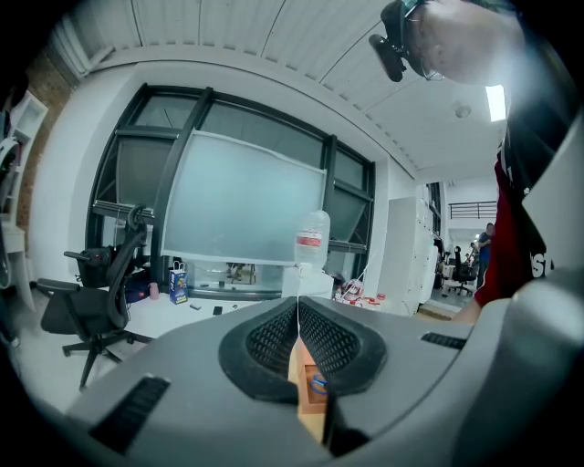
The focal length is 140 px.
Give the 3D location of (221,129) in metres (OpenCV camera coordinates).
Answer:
(-0.808, -1.150, 1.224)

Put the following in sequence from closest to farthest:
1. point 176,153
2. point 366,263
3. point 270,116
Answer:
1. point 176,153
2. point 270,116
3. point 366,263

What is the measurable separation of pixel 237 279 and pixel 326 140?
219.2 cm

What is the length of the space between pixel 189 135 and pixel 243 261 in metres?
1.380

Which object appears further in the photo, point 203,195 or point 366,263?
point 366,263

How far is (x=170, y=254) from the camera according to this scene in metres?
1.024

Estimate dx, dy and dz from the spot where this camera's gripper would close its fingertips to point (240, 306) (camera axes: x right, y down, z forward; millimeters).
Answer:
(-507, 640, 1044)

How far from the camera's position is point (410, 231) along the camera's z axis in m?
1.446

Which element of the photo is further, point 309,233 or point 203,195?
point 203,195

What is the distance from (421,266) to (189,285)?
2928 mm

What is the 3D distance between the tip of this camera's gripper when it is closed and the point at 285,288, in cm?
105.2

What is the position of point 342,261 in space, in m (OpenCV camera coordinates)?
(0.876, 0.528, 2.376)

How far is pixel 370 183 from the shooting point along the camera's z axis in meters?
2.089

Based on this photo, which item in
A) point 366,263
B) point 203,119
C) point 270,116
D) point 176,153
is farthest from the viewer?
point 366,263

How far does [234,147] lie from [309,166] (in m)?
0.904

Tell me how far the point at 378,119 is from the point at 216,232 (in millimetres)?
2495

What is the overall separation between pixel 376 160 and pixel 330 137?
36.93 inches

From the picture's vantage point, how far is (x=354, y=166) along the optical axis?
2081mm

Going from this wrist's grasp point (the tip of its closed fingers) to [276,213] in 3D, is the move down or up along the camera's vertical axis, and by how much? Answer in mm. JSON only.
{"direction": "up", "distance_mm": 250}

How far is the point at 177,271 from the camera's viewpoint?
0.930 m

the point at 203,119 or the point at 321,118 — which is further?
the point at 321,118

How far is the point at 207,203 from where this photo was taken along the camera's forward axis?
1.169 metres

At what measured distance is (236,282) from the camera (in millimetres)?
1499

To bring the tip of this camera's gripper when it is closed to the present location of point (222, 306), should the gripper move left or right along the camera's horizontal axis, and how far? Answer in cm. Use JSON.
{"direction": "left", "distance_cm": 64.3}

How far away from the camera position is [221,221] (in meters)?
1.235

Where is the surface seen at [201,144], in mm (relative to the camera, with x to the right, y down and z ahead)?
(-920, -872, 1085)

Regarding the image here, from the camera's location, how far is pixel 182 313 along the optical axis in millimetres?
827
